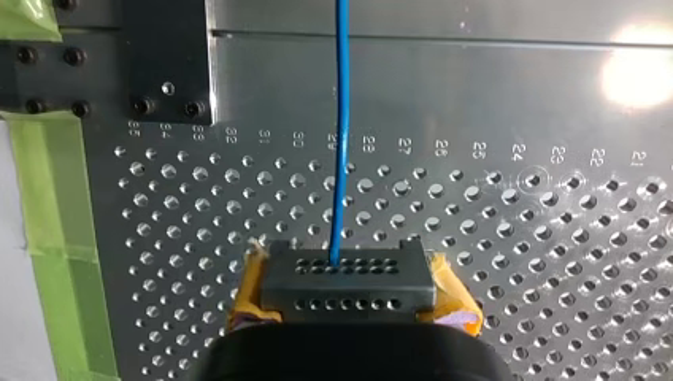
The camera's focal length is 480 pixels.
Comparing how far the spot at (365, 186) and the spot at (84, 343) are from the camera, the farther is the spot at (84, 343).
Comparing how far the spot at (537, 159) and the spot at (157, 283) are from the camera, the farther is the spot at (157, 283).
Comparing how far the spot at (523, 246) and the spot at (67, 272) are from the camera, the farther is the spot at (67, 272).
From the lens, the spot at (24, 167) is about 303 mm away.
The direct distance between the spot at (523, 246) and the spot at (157, 283) works out to 231 mm.
The actual distance between the spot at (24, 167) and the spot at (537, 159) is close to 308 mm.
